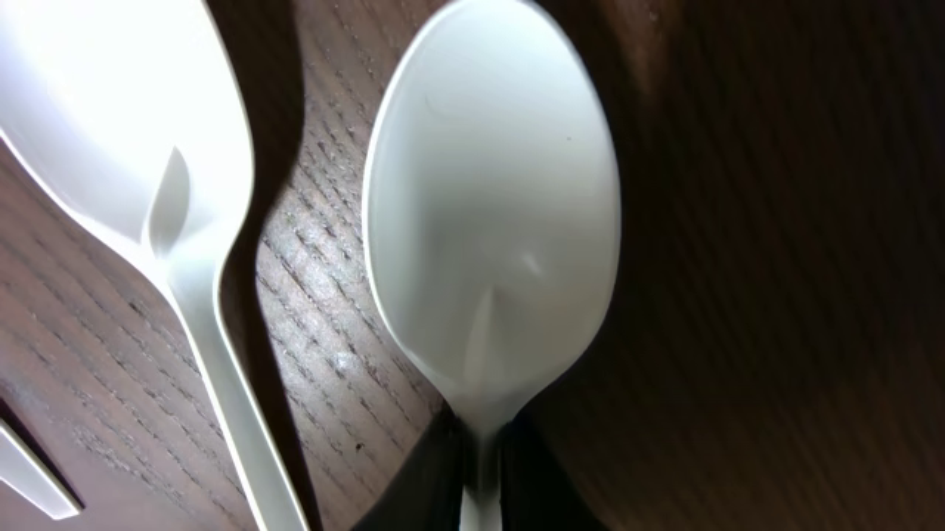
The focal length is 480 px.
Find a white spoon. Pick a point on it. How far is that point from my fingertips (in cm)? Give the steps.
Where the fingertips would meet: at (471, 435), depth ≈ 9.5 cm
White spoon: at (493, 186), depth ≈ 7.5 cm
Forward = object depth - fingertip depth = 7.5 - 9.5 = -2.0 cm
Right of the fingertips ≈ 0.4 cm
Down from the fingertips ≈ -4.6 cm
Distance = sqrt(forward^2 + right^2 + down^2) = sqrt((-2.0)^2 + 0.4^2 + (-4.6)^2) = 5.0 cm
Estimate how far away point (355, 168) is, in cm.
7.8
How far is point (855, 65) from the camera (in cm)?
6.9
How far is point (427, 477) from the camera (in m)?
0.065
